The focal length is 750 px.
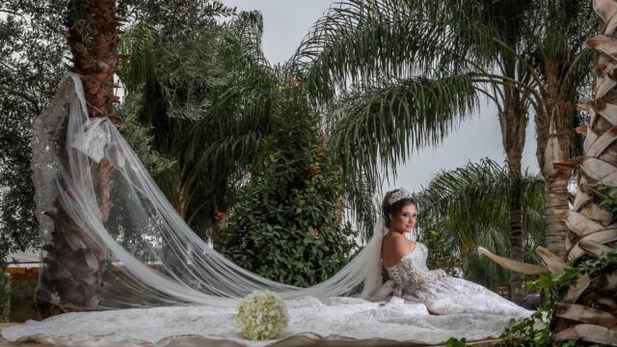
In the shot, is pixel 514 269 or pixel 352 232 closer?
pixel 514 269

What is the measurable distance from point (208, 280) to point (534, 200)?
6.50m

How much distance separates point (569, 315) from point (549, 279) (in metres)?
0.10

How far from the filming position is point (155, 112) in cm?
1405

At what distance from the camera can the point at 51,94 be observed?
27.0 ft

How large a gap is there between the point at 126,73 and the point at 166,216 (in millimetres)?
6513

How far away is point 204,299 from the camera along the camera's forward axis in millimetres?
6570

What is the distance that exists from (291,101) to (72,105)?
2919mm

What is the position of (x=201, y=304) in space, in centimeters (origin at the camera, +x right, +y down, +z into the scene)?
(-93, 113, 650)

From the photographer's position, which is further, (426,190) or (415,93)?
(426,190)

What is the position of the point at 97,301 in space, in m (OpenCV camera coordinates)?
(-1.79, 1.09, 6.37)

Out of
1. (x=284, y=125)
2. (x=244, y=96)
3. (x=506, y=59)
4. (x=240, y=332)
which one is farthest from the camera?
(x=244, y=96)

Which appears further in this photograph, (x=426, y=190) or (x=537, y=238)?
(x=537, y=238)

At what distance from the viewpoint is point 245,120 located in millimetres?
13188

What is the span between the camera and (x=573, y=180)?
988 cm

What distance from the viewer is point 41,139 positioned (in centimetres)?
648

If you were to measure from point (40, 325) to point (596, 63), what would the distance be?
5183mm

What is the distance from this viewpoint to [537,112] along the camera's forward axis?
992cm

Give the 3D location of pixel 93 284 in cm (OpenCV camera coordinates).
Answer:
(-184, 95, 642)

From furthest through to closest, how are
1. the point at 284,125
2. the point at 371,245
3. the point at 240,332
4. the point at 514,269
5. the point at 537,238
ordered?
the point at 537,238, the point at 284,125, the point at 371,245, the point at 240,332, the point at 514,269

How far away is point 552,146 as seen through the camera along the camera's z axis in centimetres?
918

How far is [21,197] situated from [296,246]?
3.09 meters

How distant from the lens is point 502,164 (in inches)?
462
